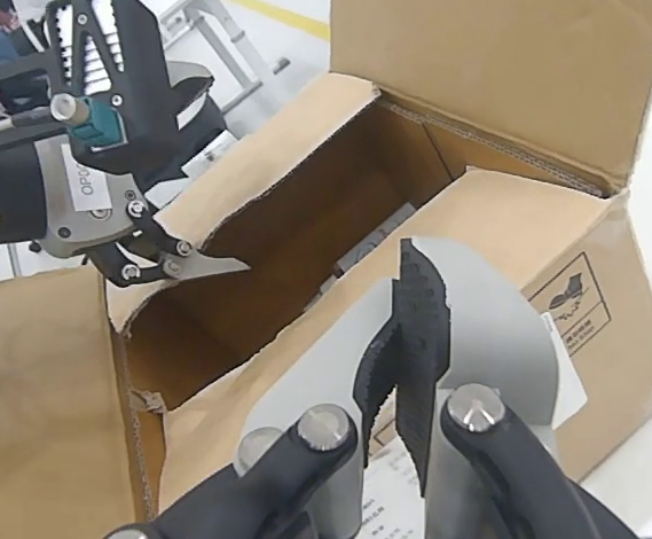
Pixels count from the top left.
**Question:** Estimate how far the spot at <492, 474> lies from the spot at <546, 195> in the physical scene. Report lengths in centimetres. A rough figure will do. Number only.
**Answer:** 19

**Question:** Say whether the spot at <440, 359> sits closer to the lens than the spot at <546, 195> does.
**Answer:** Yes

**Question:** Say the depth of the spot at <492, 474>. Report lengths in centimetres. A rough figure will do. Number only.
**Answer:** 7

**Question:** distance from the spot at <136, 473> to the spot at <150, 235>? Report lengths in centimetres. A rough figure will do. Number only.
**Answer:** 13

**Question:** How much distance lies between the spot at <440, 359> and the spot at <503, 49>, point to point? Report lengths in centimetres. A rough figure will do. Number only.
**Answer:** 20

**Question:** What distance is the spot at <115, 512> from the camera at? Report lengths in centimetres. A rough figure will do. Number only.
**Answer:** 23

